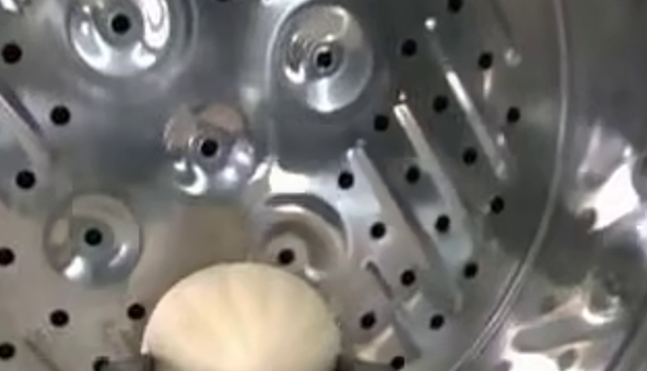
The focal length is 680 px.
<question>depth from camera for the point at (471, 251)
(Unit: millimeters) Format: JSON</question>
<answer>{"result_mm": 285}</answer>
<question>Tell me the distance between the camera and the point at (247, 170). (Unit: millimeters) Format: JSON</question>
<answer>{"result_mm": 246}</answer>
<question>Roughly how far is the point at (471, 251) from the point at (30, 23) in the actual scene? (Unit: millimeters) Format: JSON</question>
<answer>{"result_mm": 188}</answer>
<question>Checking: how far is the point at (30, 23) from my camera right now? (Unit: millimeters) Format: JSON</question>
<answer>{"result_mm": 208}</answer>
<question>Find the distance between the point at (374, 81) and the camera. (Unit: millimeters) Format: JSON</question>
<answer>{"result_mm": 256}</answer>
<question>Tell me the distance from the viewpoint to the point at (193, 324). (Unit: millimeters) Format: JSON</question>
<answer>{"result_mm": 229}</answer>
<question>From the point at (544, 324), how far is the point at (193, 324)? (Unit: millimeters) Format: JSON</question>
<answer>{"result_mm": 134}</answer>
